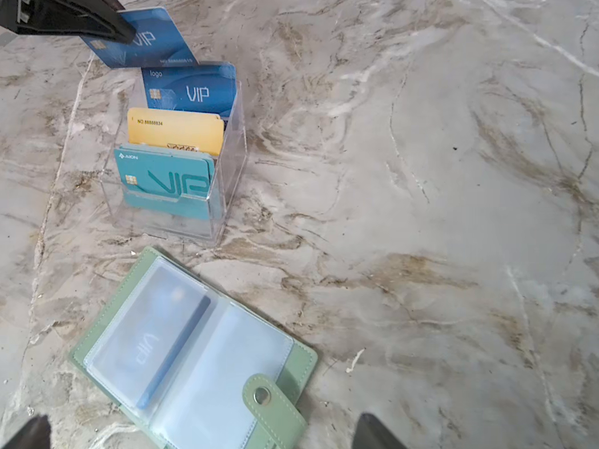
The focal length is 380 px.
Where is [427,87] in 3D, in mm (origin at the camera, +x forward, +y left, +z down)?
(381, -108, -115)

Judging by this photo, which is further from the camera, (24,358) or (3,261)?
(3,261)

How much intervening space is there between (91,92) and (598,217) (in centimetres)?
47.3

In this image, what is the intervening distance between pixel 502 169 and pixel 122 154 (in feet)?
0.97

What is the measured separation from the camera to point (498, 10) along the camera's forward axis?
421 mm

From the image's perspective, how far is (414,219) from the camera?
318 millimetres

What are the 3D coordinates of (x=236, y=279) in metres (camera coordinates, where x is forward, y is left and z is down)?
(0.298, 0.051, 0.040)

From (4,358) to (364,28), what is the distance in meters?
0.45

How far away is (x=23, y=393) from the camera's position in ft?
0.84

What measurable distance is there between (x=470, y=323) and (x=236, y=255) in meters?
0.16

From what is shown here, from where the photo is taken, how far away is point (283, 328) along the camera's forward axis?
0.919 feet

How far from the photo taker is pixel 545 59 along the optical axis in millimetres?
388

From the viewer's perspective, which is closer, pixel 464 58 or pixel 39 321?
pixel 39 321

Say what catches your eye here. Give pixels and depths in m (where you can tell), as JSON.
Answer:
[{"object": "teal card", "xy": [166, 187], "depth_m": 0.306}, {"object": "mint-green card holder", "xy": [232, 388], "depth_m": 0.253}, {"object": "clear tiered stand", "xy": [232, 157]}, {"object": "marble tabletop", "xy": [493, 176], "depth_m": 0.334}, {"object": "sleeved blue card", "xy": [155, 347], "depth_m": 0.263}, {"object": "gold card", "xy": [175, 133], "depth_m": 0.304}]

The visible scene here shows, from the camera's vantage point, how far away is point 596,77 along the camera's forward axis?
1.227 feet

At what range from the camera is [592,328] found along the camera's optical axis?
280 millimetres

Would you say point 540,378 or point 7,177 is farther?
point 7,177

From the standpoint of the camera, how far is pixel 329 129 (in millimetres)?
364
